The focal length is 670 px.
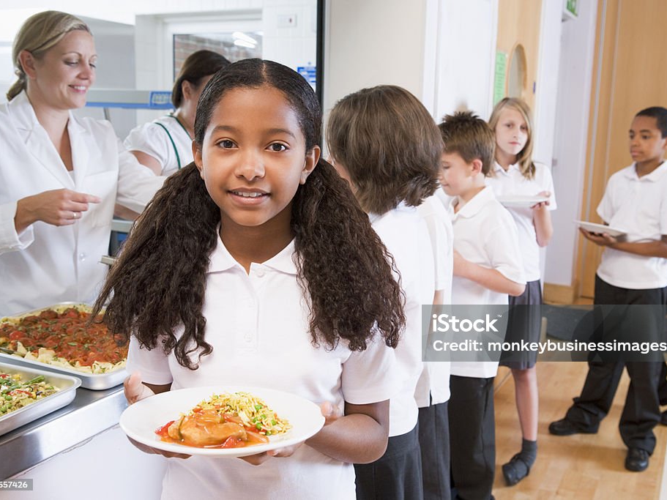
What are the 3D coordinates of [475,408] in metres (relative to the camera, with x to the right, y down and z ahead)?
(0.51, 0.57, 2.40)

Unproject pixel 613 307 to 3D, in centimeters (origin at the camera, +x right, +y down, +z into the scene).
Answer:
(132, 27, 315)

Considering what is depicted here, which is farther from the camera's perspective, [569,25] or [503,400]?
[569,25]

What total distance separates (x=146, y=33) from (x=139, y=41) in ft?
0.18

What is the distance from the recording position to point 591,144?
18.8 ft

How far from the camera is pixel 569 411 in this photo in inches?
131

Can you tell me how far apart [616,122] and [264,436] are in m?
5.55

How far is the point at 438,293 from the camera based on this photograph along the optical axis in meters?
1.91

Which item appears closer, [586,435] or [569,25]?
[586,435]

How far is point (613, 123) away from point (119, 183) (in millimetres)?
4758

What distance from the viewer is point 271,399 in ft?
3.12

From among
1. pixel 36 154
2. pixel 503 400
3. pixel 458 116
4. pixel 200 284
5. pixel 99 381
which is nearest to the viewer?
pixel 200 284

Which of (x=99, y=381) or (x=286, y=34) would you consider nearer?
(x=99, y=381)

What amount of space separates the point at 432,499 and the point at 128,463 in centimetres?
89

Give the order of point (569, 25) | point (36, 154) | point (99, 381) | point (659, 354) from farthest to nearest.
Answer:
point (569, 25) > point (659, 354) > point (36, 154) > point (99, 381)

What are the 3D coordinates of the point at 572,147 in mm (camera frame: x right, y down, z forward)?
(1980, -848, 5512)

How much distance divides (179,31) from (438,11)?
1096mm

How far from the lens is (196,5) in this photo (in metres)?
2.89

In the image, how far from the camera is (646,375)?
299 centimetres

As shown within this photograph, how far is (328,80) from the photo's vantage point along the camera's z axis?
273 centimetres

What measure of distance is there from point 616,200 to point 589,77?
2.54 m

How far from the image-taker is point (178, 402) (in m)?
0.96

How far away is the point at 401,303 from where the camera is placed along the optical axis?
1.18 metres
